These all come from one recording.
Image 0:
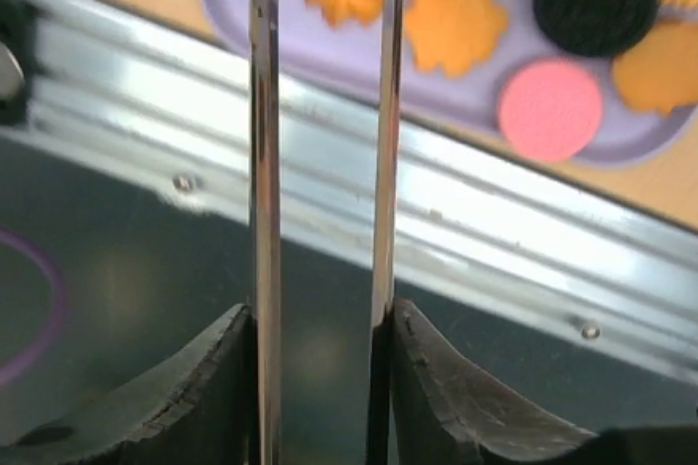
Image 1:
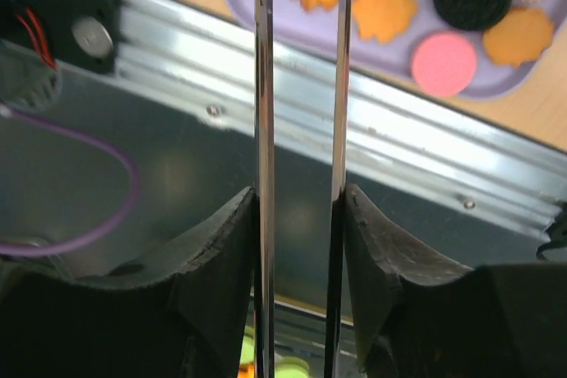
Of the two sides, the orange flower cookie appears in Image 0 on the right.
